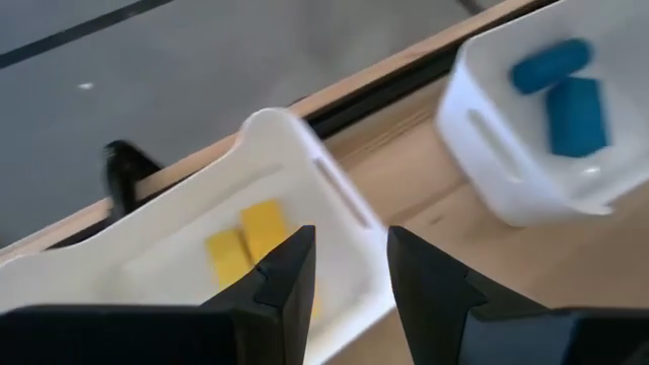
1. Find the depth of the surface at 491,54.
The camera is 250 mm from the surface at 491,54.
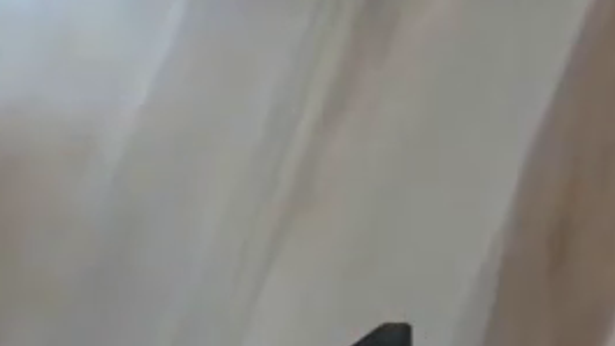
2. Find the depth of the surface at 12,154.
The camera is 305 mm from the surface at 12,154.
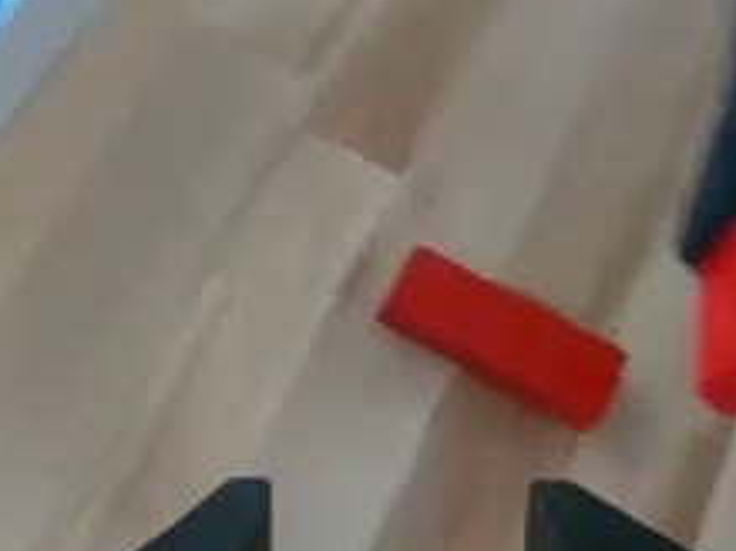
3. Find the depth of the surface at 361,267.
The camera is 354 mm from the surface at 361,267.
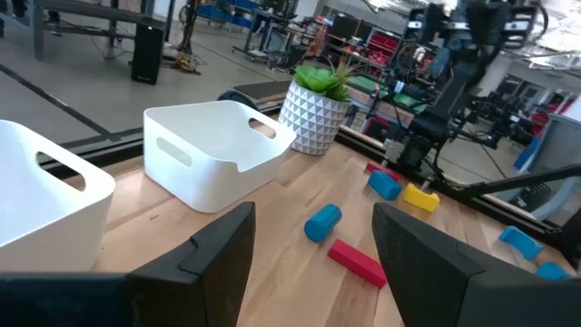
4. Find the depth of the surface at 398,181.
The camera is 677 mm from the surface at 398,181.
